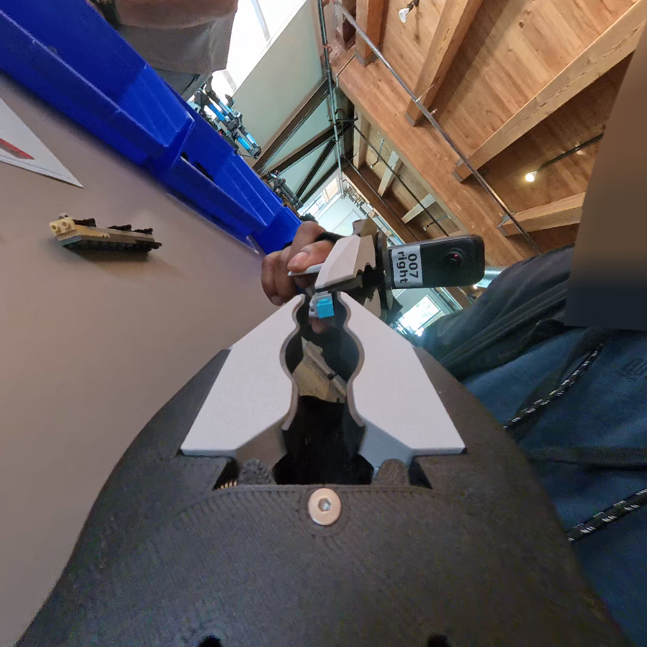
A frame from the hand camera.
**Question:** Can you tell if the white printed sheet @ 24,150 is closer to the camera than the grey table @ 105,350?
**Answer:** Nope.

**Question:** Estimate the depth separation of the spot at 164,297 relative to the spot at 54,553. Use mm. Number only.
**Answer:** 140

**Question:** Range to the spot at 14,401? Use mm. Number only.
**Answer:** 108

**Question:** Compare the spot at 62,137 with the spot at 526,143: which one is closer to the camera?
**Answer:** spot at 62,137

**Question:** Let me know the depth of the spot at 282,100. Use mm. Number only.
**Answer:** 4556

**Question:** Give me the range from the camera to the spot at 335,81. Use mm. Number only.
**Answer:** 4802

